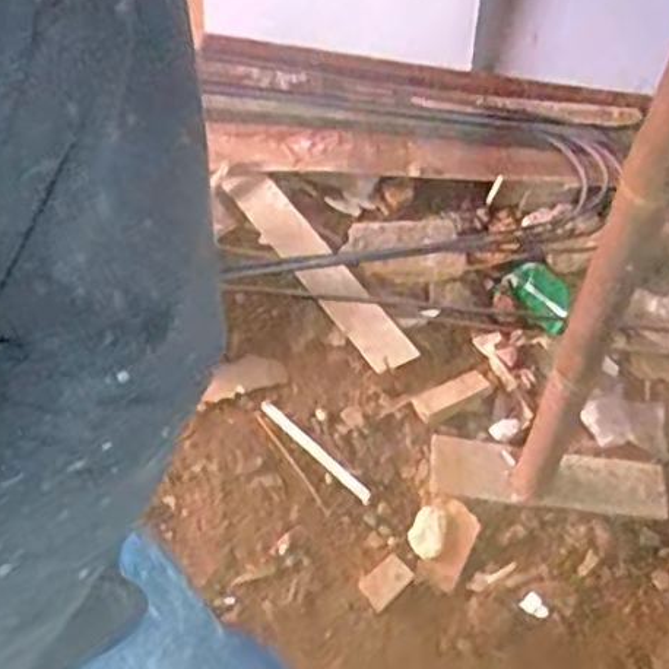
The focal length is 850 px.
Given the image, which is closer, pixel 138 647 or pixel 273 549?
pixel 138 647

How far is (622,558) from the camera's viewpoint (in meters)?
1.34

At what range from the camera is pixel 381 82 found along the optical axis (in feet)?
5.74

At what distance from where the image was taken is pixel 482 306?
1633 mm

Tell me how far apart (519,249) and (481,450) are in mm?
462

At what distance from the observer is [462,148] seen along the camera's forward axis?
1.81 meters

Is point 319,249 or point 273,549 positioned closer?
point 273,549

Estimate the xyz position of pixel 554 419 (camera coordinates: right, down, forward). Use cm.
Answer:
(38.1, 14.7, 146.9)

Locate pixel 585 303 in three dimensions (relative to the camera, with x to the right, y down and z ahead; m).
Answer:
(0.317, -0.040, 1.066)

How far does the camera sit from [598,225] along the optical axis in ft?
5.47

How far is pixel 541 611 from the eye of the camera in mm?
1291

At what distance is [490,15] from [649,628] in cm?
123.4

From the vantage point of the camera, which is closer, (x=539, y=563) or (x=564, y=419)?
(x=539, y=563)

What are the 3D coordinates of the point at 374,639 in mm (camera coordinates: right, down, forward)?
(60, 446, 1278)

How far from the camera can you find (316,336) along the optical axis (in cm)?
155.9

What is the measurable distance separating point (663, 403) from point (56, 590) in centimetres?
137.3

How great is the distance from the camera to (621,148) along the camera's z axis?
64.66 inches

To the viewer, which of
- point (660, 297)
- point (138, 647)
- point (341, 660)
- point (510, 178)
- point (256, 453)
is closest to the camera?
point (138, 647)

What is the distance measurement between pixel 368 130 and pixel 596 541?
952 millimetres

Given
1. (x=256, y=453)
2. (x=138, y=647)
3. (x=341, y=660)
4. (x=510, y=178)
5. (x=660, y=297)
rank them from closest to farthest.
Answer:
1. (x=138, y=647)
2. (x=341, y=660)
3. (x=256, y=453)
4. (x=660, y=297)
5. (x=510, y=178)

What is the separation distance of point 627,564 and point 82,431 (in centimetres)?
120.4

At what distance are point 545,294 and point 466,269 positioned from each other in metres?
0.16

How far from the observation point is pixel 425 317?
159.2 cm
